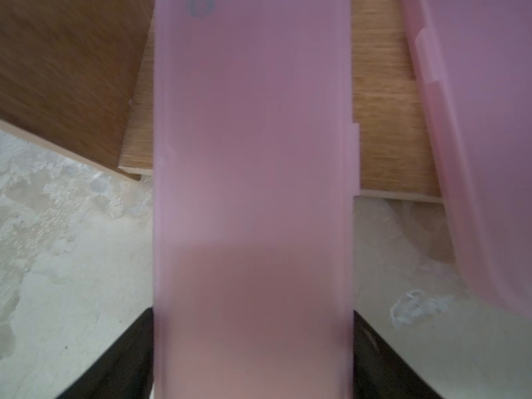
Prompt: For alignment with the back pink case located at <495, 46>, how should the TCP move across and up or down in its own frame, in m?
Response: 0.110m right; 0.098m up

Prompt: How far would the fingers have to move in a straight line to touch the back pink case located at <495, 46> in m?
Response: about 0.159m

